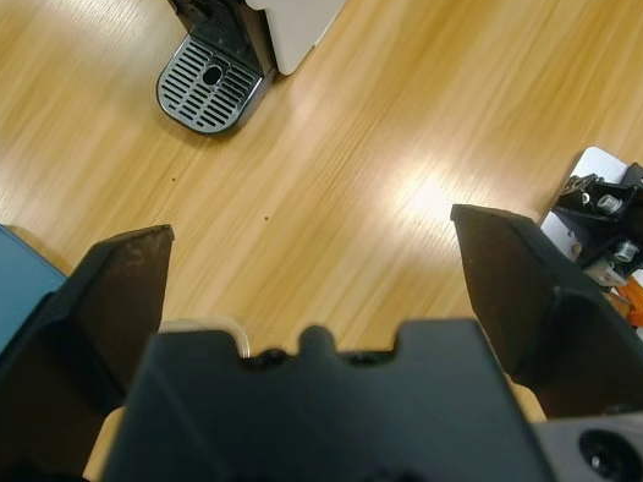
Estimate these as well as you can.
What's the range from the camera to point (408, 32)? 0.359 m.
What's the camera depth reading for the drip grate @ (208, 83)? 0.330 m.
If I'm looking through this camera, how far away is point (0, 146)? 0.351 m.
How far off is point (366, 174) from whoever took this picture? 0.344 m.
Of point (503, 300) and point (504, 163), is the latter farther from the camera? Yes.
